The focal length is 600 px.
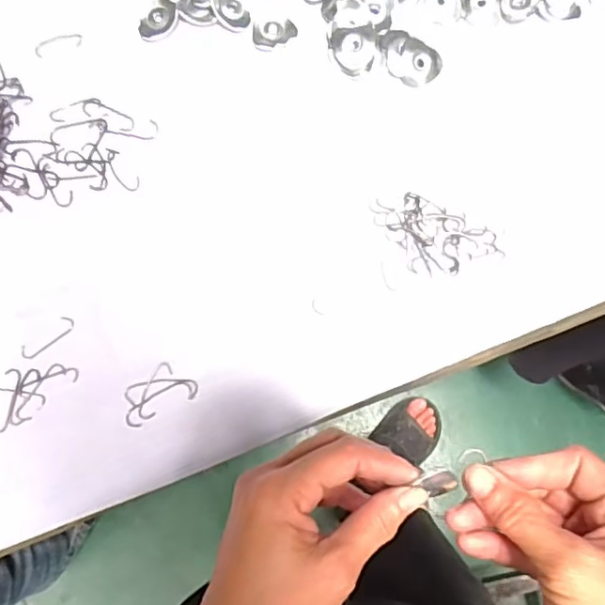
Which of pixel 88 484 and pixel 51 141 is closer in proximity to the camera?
pixel 88 484

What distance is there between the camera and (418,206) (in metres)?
0.452

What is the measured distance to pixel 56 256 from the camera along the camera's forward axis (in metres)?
0.445

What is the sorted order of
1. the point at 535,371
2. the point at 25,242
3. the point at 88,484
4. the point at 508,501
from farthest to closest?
the point at 535,371 → the point at 25,242 → the point at 88,484 → the point at 508,501

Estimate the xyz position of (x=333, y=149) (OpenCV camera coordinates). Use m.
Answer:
(0.024, -0.118, 0.467)

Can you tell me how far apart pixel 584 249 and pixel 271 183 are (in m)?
0.240

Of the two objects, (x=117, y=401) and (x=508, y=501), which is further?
(x=117, y=401)

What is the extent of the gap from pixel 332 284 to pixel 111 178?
0.609ft

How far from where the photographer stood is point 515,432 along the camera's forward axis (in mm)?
1231

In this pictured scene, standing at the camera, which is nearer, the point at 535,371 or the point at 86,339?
the point at 86,339

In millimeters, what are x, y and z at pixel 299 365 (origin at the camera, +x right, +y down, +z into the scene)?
(-2, 45, 431)

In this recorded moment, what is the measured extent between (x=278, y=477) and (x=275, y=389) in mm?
157

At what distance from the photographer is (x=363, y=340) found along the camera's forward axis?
0.439 meters

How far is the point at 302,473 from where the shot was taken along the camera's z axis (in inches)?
10.54

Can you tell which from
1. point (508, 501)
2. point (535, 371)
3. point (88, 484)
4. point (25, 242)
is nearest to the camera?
point (508, 501)

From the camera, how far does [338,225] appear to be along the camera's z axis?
45.3 centimetres

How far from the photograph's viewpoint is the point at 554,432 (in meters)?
1.217

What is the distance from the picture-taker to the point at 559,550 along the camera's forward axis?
0.791 ft

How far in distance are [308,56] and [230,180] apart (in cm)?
12.1

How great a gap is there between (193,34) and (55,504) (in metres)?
0.368

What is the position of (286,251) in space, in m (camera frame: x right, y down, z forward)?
(-0.011, -0.038, 0.448)

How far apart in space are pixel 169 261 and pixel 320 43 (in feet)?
0.698

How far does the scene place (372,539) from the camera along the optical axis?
27.2 centimetres
